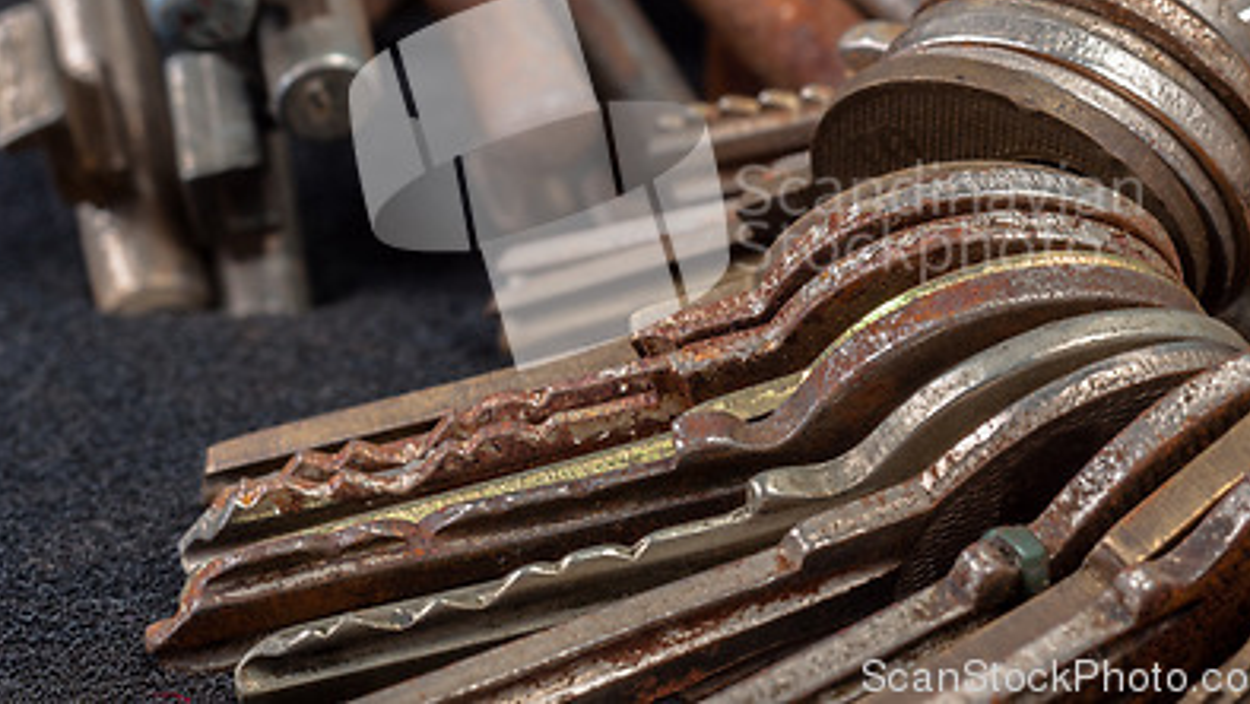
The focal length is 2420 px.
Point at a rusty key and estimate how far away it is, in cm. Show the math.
Position in the image: (709, 340)
Edges: (185, 540), (1099, 188)
Apparent size = √((1099 - 185)² + (540 - 188)²) = 979 px
Physical size ≈ 4.8 cm
Distance from the camera = focal length · physical size / apparent size = 2420 · 4.8 / 979 = 11.9 cm
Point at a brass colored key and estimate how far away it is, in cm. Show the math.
Position in the image: (645, 464)
Edges: (150, 645), (1159, 274)
Apparent size = √((1159 - 150)² + (645 - 274)²) = 1075 px
Physical size ≈ 5.0 cm
Distance from the camera = focal length · physical size / apparent size = 2420 · 5.0 / 1075 = 11.3 cm
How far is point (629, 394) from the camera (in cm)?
12.0
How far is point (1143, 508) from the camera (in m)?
0.106
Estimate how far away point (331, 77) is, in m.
0.169
